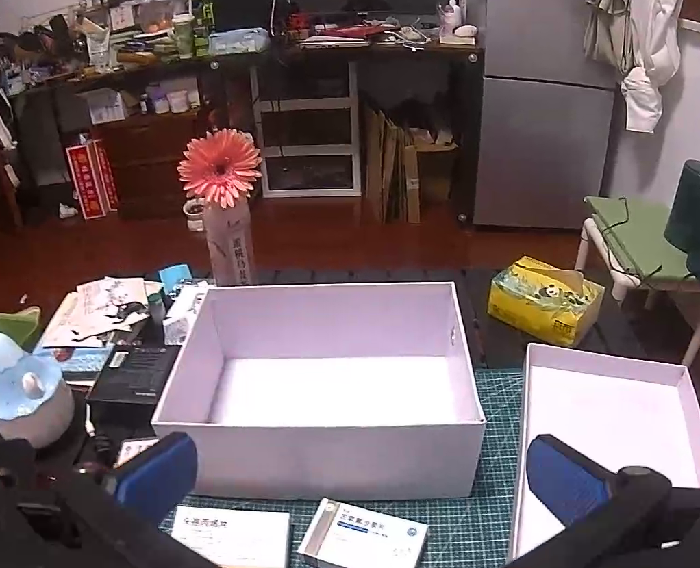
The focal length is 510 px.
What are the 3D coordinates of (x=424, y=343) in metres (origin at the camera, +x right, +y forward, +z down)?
(0.090, 0.609, 0.071)

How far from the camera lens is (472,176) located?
1858 millimetres

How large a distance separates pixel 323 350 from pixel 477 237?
4.689 feet

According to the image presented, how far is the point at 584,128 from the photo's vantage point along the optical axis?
164.5 centimetres

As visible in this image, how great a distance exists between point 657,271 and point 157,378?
1.09 metres

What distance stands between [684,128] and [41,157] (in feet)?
9.72

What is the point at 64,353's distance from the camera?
1.972 feet

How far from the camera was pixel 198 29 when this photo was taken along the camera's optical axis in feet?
5.75

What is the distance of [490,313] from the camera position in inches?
27.02

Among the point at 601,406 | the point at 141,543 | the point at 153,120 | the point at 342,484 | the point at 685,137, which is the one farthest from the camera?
the point at 153,120

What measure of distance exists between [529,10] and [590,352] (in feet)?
4.34

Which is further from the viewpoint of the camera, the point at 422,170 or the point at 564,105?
the point at 422,170

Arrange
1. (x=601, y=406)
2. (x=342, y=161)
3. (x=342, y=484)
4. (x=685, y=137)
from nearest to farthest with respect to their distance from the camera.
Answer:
(x=342, y=484), (x=601, y=406), (x=685, y=137), (x=342, y=161)

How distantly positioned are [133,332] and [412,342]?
372 millimetres

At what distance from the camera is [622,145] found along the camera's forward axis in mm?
1666

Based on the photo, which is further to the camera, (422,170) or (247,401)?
(422,170)

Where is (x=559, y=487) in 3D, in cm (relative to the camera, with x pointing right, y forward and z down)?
(4.9, 10.4, 4.7)

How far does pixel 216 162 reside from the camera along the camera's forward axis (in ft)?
1.92

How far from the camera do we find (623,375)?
558 mm

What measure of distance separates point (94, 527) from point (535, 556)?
65 mm

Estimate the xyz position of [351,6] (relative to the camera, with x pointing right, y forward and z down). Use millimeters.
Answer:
(1, 1865, -1138)

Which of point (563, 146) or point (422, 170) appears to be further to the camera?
point (422, 170)

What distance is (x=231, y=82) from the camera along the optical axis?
1.86 m
